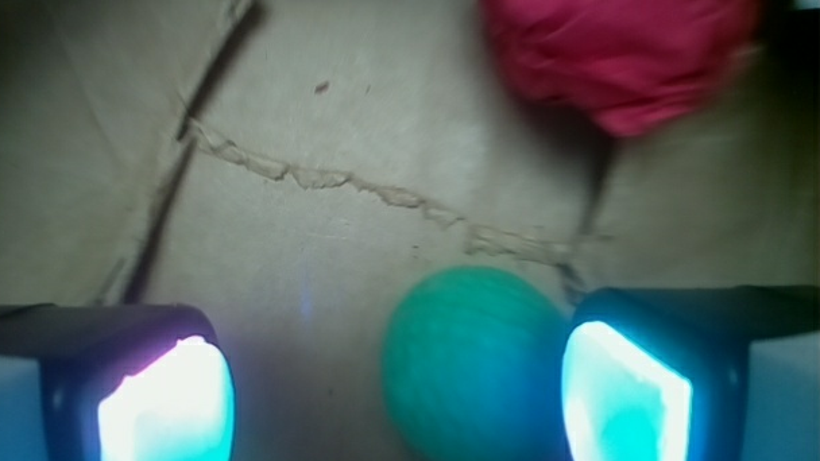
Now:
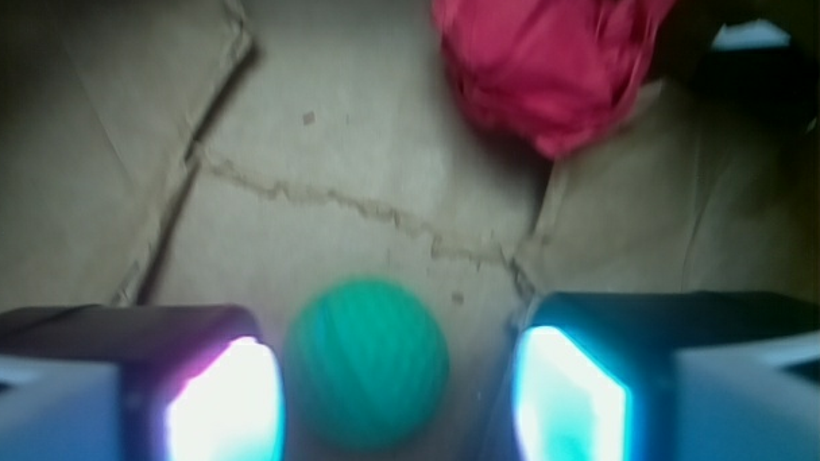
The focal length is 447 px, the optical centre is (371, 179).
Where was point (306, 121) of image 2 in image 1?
[319, 92]
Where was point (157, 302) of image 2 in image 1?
[146, 301]
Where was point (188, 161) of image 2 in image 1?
[181, 139]
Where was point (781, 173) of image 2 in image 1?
out of view
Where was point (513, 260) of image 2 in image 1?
[564, 259]
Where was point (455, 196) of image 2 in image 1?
[494, 181]
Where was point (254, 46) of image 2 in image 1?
[257, 2]
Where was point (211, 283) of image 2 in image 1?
[209, 281]
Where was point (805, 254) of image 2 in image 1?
out of view
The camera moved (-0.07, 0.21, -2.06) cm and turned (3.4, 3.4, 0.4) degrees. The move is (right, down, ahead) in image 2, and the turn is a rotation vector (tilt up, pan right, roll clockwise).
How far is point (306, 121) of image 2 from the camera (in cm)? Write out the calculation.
In image 1: (319, 92)
Lens distortion: small
Corrected for the turn = (319, 92) rotated by (-3.4, -3.4, -0.4) degrees = (292, 119)
Disparity in x = 292 - 306 = -14 px
Pixels from centre = 292 - 371 = -79 px
Depth = (focal length * move right - pixels from centre * move ahead) / disparity = (447 * (-0.07) - (-79) * (-2.06)) / (-14) = (-31.29 - 162.74) / (-14) = -194.03 / (-14) = 13.9 cm
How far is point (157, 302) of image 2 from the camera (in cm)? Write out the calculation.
In image 1: (146, 301)
Lens distortion: small
Corrected for the turn = (146, 301) rotated by (-3.4, -3.4, -0.4) degrees = (108, 336)
Disparity in x = 108 - 157 = -49 px
Pixels from centre = 108 - 371 = -263 px
Depth = (focal length * move right - pixels from centre * move ahead) / disparity = (447 * (-0.07) - (-263) * (-2.06)) / (-49) = (-31.29 - 541.78) / (-49) = -573.07 / (-49) = 11.7 cm
